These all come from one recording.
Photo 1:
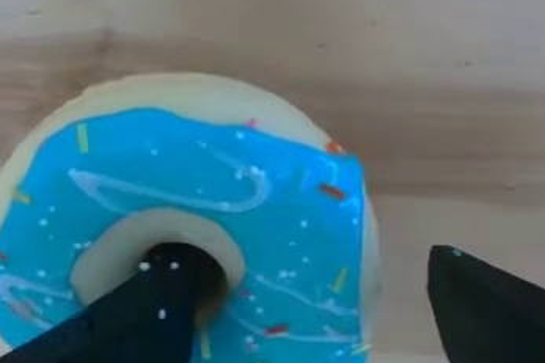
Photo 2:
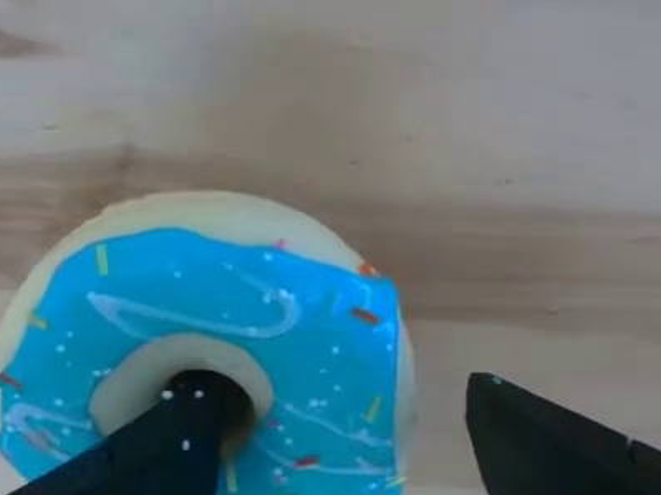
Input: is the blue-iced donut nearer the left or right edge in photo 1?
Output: Left
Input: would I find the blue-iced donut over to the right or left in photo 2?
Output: Left
